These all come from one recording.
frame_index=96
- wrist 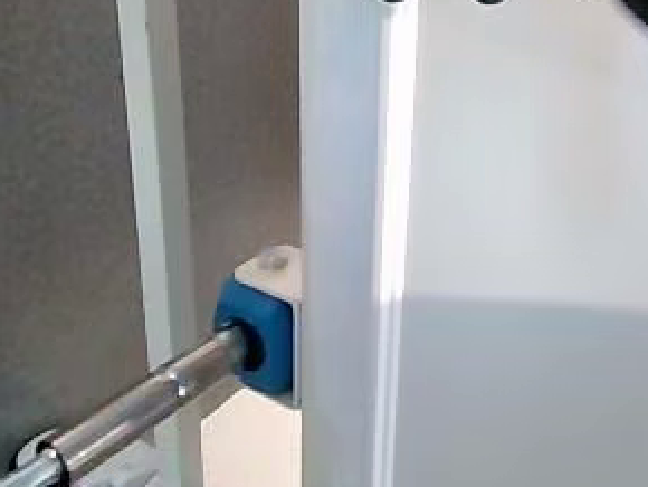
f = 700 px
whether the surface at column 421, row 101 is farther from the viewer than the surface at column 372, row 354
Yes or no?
no

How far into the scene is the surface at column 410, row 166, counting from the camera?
21.9 cm

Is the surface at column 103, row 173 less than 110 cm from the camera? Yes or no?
yes

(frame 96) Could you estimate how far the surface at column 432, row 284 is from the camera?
22.8 cm

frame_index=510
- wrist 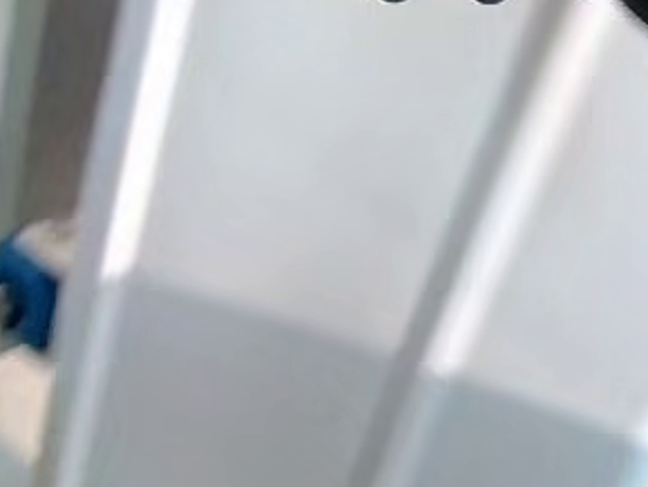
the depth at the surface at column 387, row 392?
24.9 cm

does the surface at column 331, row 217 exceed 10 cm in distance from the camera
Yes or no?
yes

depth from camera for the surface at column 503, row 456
23.2 cm

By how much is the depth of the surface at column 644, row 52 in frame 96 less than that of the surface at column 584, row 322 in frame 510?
3.8 cm

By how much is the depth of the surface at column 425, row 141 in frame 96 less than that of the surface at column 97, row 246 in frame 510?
8.7 cm

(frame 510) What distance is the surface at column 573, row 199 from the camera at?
20.1 cm

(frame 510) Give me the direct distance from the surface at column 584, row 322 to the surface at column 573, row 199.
3.9 cm

